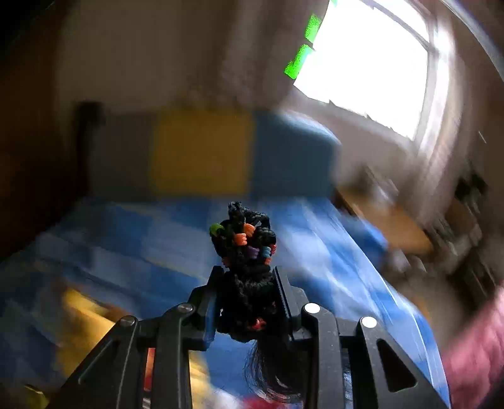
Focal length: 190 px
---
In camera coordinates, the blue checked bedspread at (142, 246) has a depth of 48.2 cm.
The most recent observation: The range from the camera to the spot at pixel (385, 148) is 97.0 cm.
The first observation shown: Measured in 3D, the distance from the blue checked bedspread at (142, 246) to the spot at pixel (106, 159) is 50.0 cm.
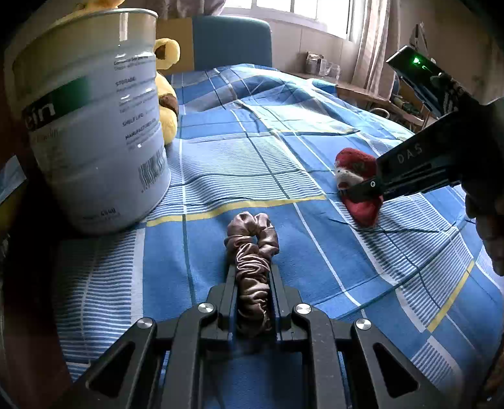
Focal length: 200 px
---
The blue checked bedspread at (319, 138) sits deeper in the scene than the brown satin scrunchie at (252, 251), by 18.0 cm.
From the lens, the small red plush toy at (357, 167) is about 18.2 cm away.
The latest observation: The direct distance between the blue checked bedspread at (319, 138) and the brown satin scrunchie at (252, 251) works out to 24.8 cm.
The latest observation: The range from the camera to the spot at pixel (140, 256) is 12.2 cm.
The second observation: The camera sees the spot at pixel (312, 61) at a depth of 103.8 cm.
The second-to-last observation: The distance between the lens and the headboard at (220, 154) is 69.3 cm.
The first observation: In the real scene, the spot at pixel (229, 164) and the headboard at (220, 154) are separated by 4.9 cm, point to point.
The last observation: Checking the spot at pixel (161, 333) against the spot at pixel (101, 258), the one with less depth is the spot at pixel (161, 333).
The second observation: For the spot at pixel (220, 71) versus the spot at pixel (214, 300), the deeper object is the spot at pixel (220, 71).
